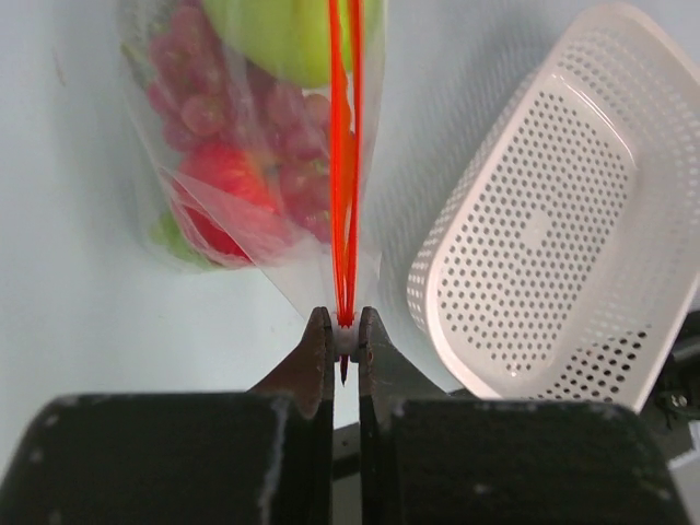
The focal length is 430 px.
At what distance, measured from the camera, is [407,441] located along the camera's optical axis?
3.2 cm

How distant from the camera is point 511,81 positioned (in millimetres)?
420

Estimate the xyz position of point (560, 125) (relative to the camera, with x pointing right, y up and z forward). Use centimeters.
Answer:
(21.3, 14.0, 43.6)

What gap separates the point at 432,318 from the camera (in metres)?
0.292

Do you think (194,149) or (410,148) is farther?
(410,148)

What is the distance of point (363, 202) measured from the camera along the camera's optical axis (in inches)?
14.53

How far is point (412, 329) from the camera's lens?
1.260 feet

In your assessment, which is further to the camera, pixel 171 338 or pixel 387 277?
pixel 387 277

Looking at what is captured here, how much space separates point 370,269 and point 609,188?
0.293 meters

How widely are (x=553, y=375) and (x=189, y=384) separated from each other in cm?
34.1

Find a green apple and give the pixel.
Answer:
(287, 31)

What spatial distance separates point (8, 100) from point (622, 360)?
1.740ft

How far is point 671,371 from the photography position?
0.481 m

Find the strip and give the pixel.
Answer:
(347, 164)

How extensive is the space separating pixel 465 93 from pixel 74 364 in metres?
0.398

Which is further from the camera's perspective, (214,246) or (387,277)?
(387,277)

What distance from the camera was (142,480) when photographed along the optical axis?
0.097 ft

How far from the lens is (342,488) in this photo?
1.155 feet

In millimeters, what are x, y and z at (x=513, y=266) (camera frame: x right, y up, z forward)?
(156, -5, 416)

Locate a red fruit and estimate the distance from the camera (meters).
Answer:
[224,181], 0.250 meters
